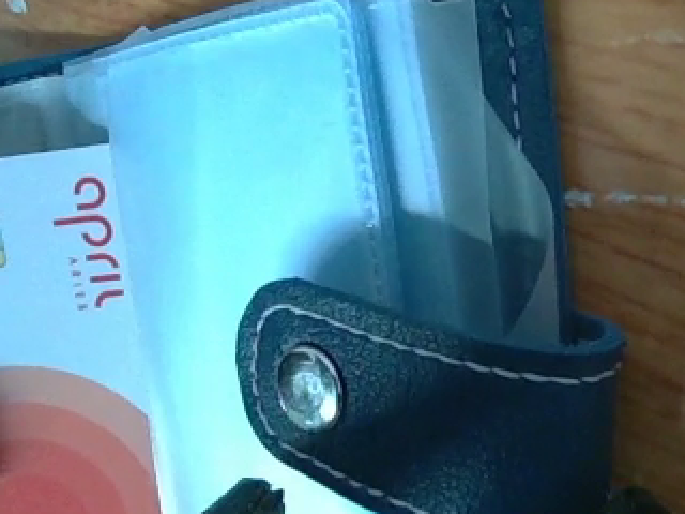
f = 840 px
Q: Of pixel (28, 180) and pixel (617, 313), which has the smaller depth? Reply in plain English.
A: For pixel (28, 180) versus pixel (617, 313), closer to the camera is pixel (617, 313).
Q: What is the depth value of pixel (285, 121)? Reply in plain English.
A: From where the picture was taken, pixel (285, 121) is about 3.9 inches away.
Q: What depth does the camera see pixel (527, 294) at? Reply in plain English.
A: The estimated depth of pixel (527, 294) from the camera is 3.7 inches.
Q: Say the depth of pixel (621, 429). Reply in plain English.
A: The camera depth at pixel (621, 429) is 3.6 inches.
